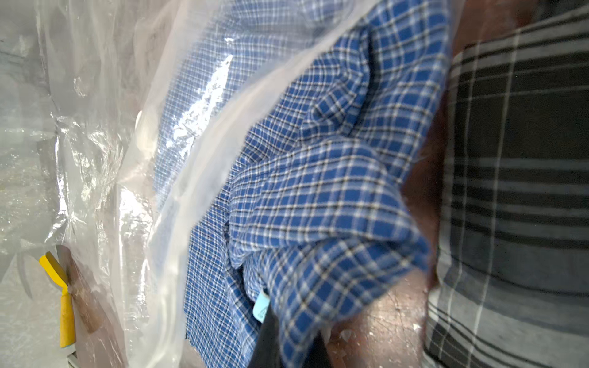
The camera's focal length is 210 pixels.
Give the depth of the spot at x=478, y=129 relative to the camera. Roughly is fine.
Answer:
roughly 3 in
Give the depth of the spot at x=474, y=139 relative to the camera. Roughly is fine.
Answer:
roughly 4 in
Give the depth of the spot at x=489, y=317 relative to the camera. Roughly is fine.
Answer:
roughly 4 in
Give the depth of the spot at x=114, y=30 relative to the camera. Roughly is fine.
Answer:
roughly 11 in
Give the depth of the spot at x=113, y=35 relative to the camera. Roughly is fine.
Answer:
roughly 11 in
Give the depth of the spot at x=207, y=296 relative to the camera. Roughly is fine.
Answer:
roughly 7 in
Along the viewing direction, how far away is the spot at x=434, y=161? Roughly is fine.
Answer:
roughly 5 in
